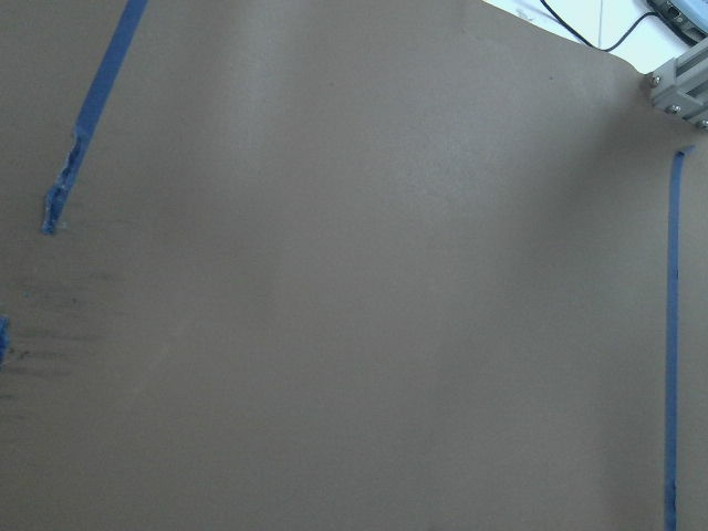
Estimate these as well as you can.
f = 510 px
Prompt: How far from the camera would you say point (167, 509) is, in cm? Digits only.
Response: 24.5

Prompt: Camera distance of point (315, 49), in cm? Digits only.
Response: 32.9

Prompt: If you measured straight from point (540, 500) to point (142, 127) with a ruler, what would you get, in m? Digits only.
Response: 0.312

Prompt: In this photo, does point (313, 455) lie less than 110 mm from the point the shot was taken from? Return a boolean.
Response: False

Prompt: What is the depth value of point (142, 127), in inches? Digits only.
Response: 11.1

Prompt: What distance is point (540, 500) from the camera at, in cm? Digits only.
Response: 30.2

